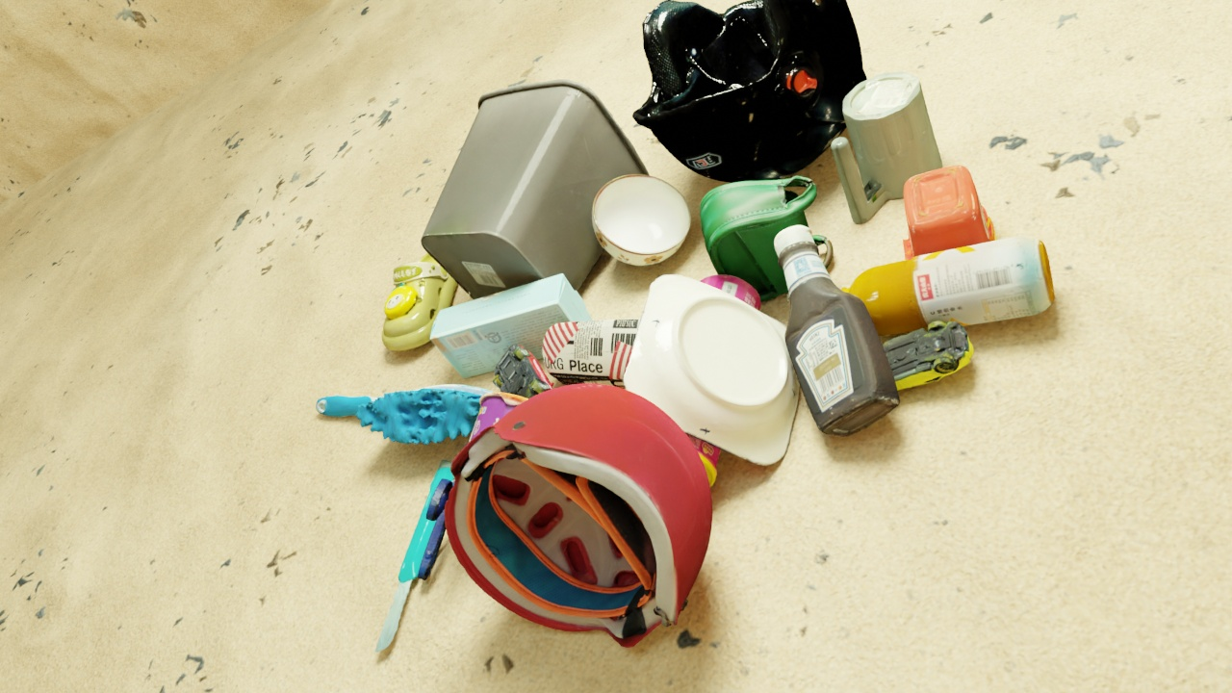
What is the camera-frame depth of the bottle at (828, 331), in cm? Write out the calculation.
Edges: (789, 226), (865, 427)
Actual span across the line of sight ≈ 18.9 cm
Apparent span = √((865 - 789)² + (427 - 226)²) = 215 px
Focal length ≈ 880 px
Depth = focal length × actual span / apparent span = 880 × 18.9 / 215 = 77.4 cm
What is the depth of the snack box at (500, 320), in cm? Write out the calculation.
Edges: (436, 346), (584, 301)
Actual span across the line of sight ≈ 17.8 cm
Apparent span = √((584 - 436)² + (346 - 301)²) = 155 px
Depth = focal length × actual span / apparent span = 880 × 17.8 / 155 = 101.1 cm
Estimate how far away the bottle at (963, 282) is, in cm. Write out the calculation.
Edges: (846, 291), (1048, 259)
Actual span across the line of sight ≈ 18.0 cm
Apparent span = √((1048 - 846)² + (291 - 259)²) = 205 px
Depth = focal length × actual span / apparent span = 880 × 18.0 / 205 = 77.3 cm
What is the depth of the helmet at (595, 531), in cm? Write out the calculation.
Edges: (445, 511), (713, 511)
Actual span across the line of sight ≈ 21.7 cm
Apparent span = 713 - 445 = 268 px
Depth = focal length × actual span / apparent span = 880 × 21.7 / 268 = 71.3 cm
